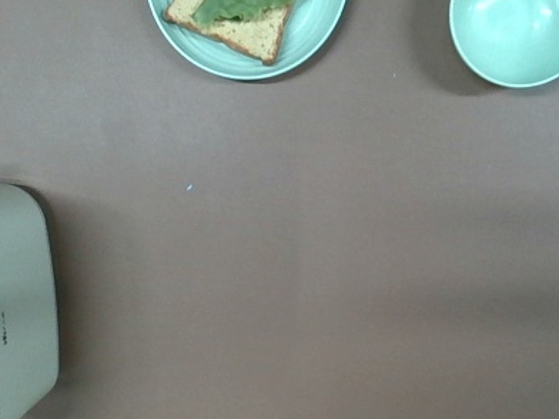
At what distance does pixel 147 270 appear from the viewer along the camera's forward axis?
61.6 cm

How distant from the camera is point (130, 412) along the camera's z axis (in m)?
0.64

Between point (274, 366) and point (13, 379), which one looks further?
point (274, 366)

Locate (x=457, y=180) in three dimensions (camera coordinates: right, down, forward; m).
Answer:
(0.185, -0.030, 0.578)

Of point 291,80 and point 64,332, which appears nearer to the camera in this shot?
point 291,80

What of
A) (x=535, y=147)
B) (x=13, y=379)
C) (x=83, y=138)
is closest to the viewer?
(x=13, y=379)

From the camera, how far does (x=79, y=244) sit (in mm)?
620

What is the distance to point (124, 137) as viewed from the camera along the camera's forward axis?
60.3 cm

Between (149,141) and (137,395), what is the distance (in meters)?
0.29

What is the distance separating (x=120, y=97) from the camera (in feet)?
1.97

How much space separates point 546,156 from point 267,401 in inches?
15.88

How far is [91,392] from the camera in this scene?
2.091 ft

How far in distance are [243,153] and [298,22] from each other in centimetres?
14.1

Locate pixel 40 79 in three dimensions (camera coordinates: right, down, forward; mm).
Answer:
(-252, -136, 604)

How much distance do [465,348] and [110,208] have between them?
0.42m

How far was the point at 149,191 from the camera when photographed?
0.61 m

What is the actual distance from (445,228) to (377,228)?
2.85 inches

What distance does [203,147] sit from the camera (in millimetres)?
597

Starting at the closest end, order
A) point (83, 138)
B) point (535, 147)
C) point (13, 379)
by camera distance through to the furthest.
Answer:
1. point (13, 379)
2. point (535, 147)
3. point (83, 138)

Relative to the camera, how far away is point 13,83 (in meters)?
0.61

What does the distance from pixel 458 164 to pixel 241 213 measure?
233 mm

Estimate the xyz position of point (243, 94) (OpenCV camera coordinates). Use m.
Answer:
(-0.037, -0.117, 0.588)

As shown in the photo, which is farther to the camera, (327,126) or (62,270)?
(62,270)
